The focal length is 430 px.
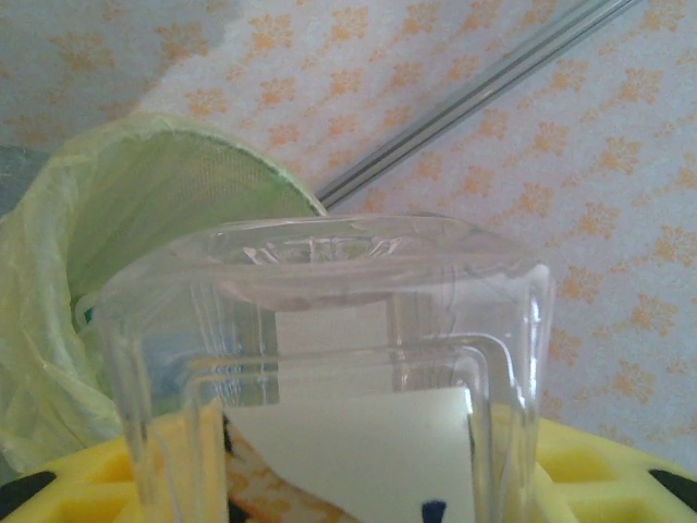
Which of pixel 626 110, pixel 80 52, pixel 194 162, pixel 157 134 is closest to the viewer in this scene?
pixel 157 134

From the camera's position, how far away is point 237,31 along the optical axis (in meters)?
0.457

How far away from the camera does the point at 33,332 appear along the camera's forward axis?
6.54 inches

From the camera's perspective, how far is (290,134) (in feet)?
2.148

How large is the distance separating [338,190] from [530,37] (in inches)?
15.78

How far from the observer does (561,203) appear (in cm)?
63.0

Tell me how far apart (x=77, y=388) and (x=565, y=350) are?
627mm

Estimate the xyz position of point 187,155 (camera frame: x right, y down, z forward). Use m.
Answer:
(-0.113, -0.078, 0.312)

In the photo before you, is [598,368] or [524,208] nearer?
[598,368]

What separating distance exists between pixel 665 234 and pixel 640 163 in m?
0.101

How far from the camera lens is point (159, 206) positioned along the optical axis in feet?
1.122

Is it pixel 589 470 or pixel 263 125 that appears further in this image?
pixel 263 125

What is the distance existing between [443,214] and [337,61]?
0.315m

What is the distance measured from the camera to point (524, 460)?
2.60 inches

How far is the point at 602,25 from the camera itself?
603mm

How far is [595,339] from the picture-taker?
59.8 centimetres

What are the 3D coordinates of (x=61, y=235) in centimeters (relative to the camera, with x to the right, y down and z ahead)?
(-12.7, -1.2, 19.2)

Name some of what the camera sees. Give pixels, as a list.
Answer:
- bin [131,274]
